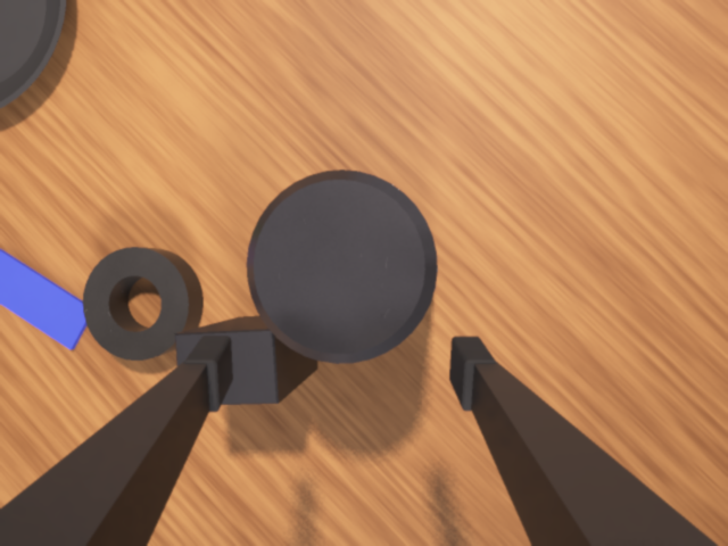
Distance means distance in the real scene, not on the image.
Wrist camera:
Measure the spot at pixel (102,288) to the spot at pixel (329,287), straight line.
18 centimeters
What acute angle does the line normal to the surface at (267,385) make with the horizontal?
90 deg
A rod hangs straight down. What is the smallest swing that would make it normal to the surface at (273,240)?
0 deg
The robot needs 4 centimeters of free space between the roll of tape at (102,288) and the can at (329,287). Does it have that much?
yes
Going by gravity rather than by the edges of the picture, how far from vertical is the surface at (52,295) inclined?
90 deg
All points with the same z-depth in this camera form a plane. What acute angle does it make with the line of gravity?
82 deg
